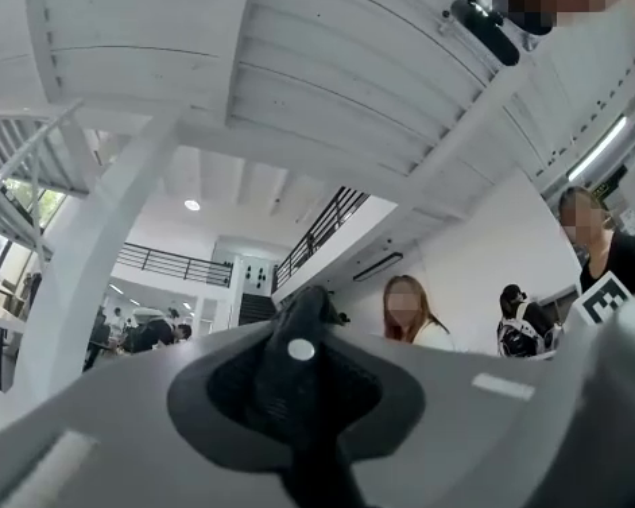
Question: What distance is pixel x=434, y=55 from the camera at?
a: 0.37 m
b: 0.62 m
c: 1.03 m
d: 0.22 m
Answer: c

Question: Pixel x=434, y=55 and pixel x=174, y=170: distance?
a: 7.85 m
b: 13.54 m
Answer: a

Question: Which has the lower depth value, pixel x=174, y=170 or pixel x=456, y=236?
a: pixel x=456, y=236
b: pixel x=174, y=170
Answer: a

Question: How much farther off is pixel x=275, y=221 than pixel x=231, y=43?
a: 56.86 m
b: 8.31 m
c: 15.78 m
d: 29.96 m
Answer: b

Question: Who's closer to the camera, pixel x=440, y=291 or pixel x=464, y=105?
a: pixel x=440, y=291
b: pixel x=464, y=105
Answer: b

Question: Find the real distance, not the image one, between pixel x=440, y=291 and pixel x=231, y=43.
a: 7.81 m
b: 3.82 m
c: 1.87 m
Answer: b

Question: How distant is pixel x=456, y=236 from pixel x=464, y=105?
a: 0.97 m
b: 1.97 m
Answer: b

